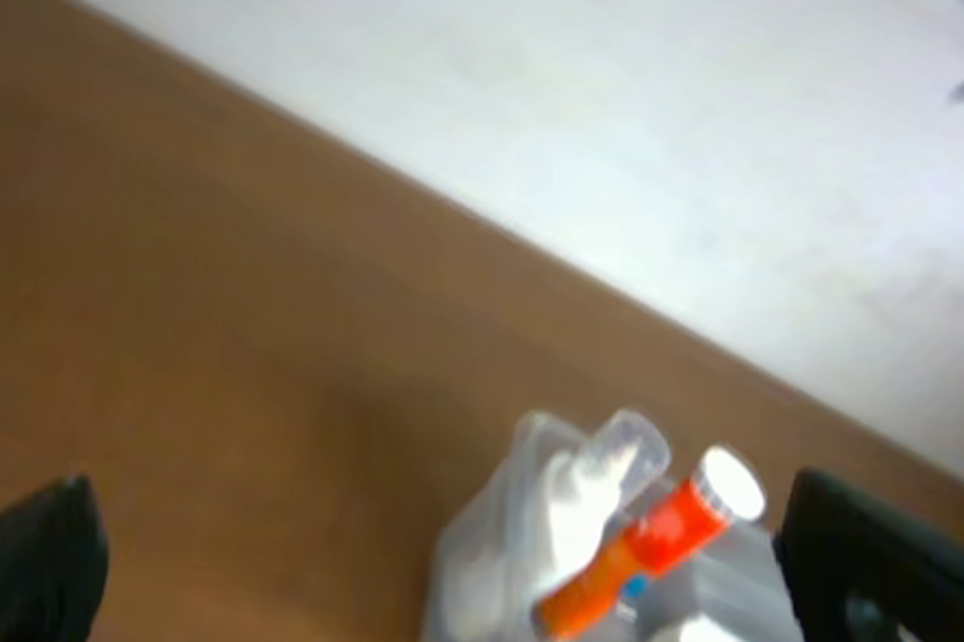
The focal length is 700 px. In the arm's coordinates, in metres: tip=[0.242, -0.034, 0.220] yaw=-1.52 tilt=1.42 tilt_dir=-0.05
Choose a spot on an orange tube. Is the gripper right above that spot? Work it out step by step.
Orange tube: at (653, 535)
Spot straight below the gripper: below the picture
Error right in the picture ≈ 0.204 m
Error up in the picture ≈ 0.138 m
Picture right, in the arm's axes = (cos(yaw), sin(yaw)) = (cos(-1.52), sin(-1.52)) = (0.051, -0.999)
Picture up, in the arm's axes = (-sin(yaw), cos(yaw)) = (0.999, 0.051)
Move = error right × picture right + error up × picture up = 0.204 × (0.051, -0.999) + 0.138 × (0.999, 0.051) = (0.148, -0.197) m
Goal = tip + move = (0.242, -0.034) + (0.148, -0.197) = (0.390, -0.231) m
Length of the move = √(0.148² + (-0.197)²) = 0.246 m
Lined up (within 0.02 m)? 0.246 ≥ 0.02, so no
